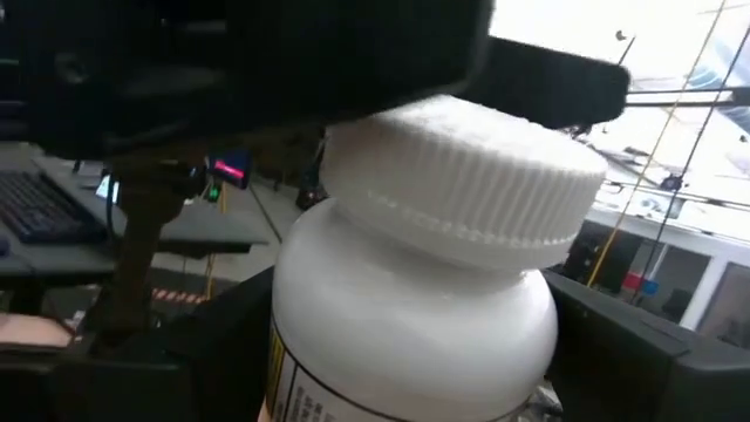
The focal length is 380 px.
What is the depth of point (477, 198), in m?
0.063
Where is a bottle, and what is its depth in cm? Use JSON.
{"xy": [415, 327], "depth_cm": 7.0}
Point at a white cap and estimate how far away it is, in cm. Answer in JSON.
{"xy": [470, 182], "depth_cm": 6.2}
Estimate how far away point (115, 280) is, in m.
0.537
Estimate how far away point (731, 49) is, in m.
3.252
